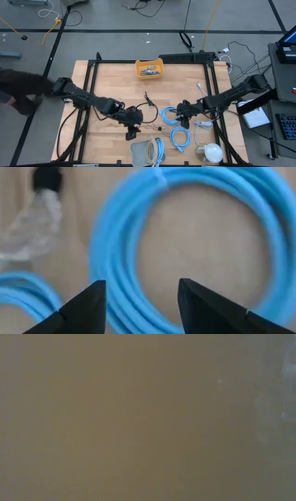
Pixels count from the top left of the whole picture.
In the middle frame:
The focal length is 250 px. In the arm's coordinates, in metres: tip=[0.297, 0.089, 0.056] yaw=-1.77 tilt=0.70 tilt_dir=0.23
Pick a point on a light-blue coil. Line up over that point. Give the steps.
Light-blue coil: pixel (202, 252)
Going straight down, the gripper lands at: (164, 297)
Offset right in the picture ≈ 0.025 m
Offset up in the picture ≈ 0.028 m
Picture right, in the arm's axes = (cos(yaw), sin(yaw)) = (cos(-1.77), sin(-1.77)) = (-0.198, -0.980)
Picture up, in the arm's axes = (-sin(yaw), cos(yaw)) = (0.980, -0.198)
Move = offset right × picture right + offset up × picture up = 0.025 × (-0.198, -0.980) + 0.028 × (0.980, -0.198) = (0.022, -0.030) m
Goal = tip + move = (0.297, 0.089) + (0.022, -0.030) = (0.319, 0.059) m
Length of the move = √(0.022² + (-0.030)²) = 0.037 m
Lined up to begin with (within 0.02 m)? 0.037 ≥ 0.02, so no
